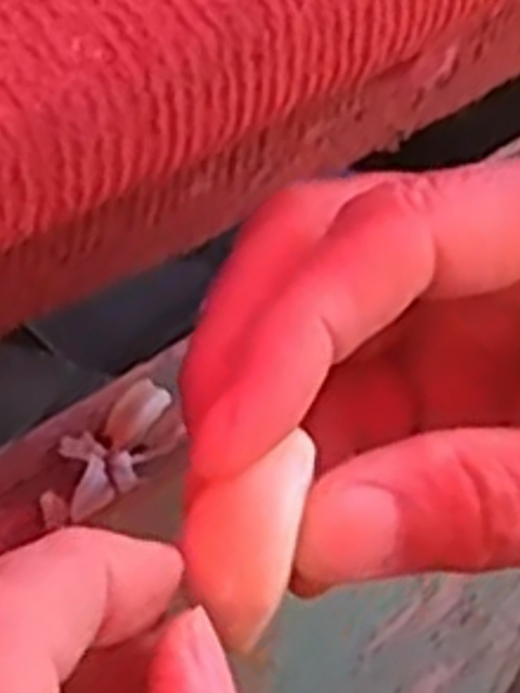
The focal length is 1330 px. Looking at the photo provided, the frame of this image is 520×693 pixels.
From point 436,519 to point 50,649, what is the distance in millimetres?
72

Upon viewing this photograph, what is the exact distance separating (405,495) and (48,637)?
69 mm

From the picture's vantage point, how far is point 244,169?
0.271 metres

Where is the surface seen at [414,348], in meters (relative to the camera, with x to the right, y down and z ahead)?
(0.029, 0.000, 0.250)

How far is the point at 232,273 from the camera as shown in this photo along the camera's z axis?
21.9cm

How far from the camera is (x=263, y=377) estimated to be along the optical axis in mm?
193

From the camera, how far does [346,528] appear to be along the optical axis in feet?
0.658

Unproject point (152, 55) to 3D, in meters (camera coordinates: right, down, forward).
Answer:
(-0.016, -0.044, 0.199)

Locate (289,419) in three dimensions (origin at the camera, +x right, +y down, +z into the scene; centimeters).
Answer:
(0.4, 1.0, 19.3)

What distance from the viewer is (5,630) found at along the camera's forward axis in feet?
0.484

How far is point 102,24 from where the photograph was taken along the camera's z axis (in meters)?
0.197

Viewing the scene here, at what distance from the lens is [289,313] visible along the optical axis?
0.637 ft

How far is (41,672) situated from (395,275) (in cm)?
8.2

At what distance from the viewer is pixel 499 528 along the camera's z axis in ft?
0.662

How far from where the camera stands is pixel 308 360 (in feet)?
0.637
